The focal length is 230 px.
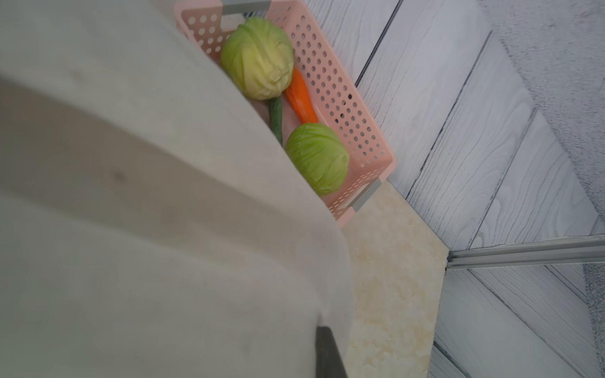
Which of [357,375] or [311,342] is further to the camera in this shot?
[357,375]

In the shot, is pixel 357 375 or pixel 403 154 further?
pixel 403 154

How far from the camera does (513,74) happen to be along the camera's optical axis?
12.74 inches

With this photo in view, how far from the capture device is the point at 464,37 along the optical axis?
0.322 m

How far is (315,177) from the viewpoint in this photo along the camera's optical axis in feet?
0.955

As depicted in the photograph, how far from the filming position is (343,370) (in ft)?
0.220

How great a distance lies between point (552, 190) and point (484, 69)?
0.776ft

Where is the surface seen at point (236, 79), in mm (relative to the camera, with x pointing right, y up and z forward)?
(-82, 127, 302)

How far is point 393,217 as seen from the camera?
0.467 m

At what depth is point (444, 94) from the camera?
36.7cm

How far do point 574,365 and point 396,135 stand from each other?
0.460m

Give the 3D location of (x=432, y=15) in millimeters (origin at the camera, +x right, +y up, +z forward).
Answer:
(179, 220, 323)

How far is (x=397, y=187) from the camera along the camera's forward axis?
19.35 inches

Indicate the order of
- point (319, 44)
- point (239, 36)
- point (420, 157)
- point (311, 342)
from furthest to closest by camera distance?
point (420, 157), point (319, 44), point (239, 36), point (311, 342)

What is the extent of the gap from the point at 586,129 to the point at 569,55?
109 mm

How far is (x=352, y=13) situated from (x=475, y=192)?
365mm

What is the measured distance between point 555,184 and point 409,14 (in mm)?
355

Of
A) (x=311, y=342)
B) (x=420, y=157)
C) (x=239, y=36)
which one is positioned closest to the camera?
(x=311, y=342)

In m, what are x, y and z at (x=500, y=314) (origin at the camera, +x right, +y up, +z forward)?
(0.395, -0.232, 0.439)

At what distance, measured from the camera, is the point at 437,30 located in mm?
329

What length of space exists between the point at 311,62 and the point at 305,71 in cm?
1.9

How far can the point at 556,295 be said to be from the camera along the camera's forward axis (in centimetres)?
40.5
